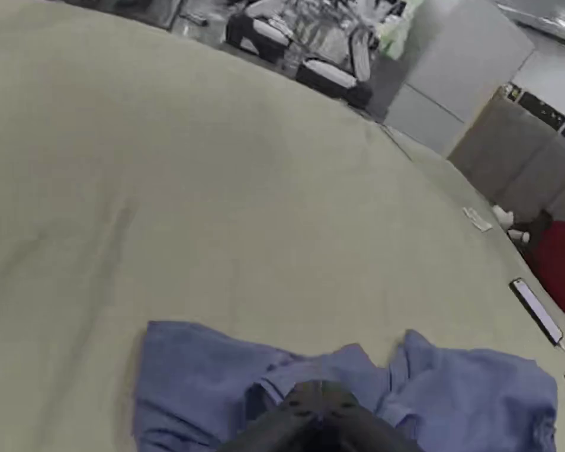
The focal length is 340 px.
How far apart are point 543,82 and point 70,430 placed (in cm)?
820.6

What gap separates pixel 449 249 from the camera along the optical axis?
1.744ft

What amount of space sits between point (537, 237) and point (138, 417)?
0.92m

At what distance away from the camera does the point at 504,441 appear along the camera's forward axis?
0.20 m

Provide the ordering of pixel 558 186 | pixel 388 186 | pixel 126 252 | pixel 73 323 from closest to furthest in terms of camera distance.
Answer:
pixel 73 323 → pixel 126 252 → pixel 388 186 → pixel 558 186

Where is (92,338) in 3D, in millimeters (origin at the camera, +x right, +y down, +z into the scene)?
(-118, 66, 179)

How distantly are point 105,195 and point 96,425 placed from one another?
0.19m

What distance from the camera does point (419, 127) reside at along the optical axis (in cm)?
318.9

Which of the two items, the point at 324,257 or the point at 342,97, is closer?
the point at 324,257

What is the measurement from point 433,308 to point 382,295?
0.274ft

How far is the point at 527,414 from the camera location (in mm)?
207

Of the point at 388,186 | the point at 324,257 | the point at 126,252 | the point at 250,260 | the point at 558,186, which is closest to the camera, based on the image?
the point at 126,252

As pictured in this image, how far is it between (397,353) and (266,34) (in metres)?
3.65

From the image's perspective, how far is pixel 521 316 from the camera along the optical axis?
0.48 m

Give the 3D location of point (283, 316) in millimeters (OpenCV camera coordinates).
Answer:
(0, 72, 263)

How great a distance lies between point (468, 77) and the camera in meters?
2.81

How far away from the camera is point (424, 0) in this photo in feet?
9.88

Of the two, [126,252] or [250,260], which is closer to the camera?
[126,252]

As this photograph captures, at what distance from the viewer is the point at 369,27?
252.8 cm

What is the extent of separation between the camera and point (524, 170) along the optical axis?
2.905 ft

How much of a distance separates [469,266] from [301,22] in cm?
365.1

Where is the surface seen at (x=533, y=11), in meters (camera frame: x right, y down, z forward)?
(5.294, -4.869, 5.019)

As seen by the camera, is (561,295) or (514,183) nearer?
(561,295)
